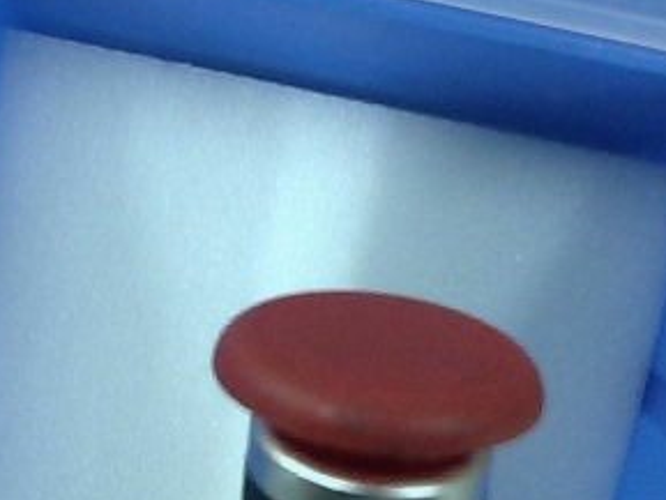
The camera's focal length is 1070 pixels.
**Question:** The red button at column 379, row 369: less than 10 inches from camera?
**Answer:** Yes.

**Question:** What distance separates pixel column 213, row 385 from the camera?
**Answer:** 10.8 inches.

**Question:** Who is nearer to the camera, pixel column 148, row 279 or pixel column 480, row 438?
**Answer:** Pixel column 480, row 438.

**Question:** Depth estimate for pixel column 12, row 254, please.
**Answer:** 10.4 inches.

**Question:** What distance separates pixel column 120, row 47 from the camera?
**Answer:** 10.1 inches.

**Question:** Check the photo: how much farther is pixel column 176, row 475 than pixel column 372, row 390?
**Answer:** 5.8 inches.

